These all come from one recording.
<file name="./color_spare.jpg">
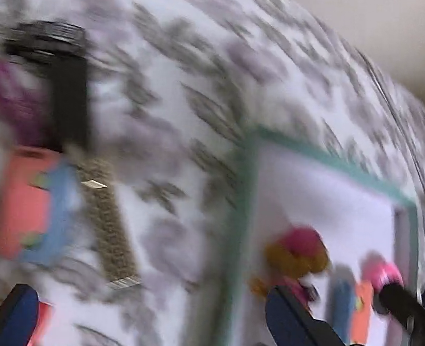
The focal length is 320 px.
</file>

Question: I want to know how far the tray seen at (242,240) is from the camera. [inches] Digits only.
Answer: 8.1

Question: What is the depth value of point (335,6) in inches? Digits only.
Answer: 15.3

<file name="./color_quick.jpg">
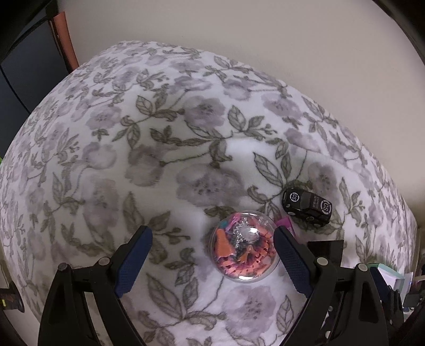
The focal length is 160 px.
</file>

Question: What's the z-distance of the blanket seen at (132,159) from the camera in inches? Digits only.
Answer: 7.5

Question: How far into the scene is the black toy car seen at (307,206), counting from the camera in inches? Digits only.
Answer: 6.4

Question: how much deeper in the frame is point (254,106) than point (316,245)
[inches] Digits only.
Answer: 3.5

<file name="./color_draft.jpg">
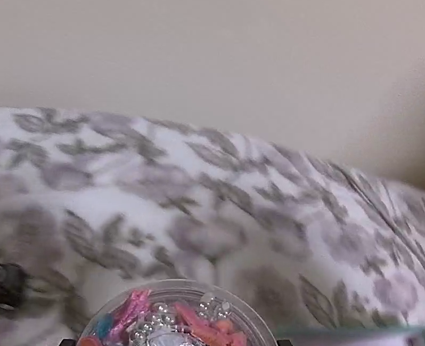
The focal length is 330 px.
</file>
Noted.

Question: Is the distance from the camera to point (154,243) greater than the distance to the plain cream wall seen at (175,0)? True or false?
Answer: false

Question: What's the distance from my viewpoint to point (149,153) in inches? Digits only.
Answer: 13.5

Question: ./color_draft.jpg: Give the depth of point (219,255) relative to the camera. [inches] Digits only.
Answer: 10.8

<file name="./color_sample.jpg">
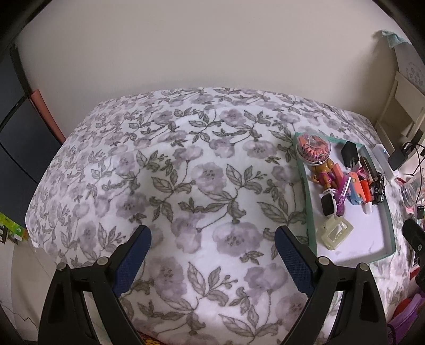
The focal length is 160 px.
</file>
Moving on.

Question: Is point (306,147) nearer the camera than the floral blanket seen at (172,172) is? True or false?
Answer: true

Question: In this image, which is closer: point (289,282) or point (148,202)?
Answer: point (289,282)

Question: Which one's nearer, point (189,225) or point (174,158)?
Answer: point (189,225)

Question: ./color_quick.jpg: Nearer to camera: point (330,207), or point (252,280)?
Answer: point (252,280)

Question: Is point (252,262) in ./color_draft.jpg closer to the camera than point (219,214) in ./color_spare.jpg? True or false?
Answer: false

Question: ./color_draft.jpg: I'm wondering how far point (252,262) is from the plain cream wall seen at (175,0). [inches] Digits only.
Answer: 10.9

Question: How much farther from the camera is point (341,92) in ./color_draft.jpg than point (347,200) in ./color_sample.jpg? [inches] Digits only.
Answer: 5.2

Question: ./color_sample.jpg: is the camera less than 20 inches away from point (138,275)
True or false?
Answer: true

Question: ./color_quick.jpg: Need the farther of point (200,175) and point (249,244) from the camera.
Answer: point (200,175)

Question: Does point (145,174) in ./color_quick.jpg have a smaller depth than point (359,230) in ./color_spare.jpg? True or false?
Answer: true

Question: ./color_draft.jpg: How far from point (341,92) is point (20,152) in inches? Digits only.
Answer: 14.8

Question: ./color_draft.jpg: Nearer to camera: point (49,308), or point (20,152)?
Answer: point (49,308)

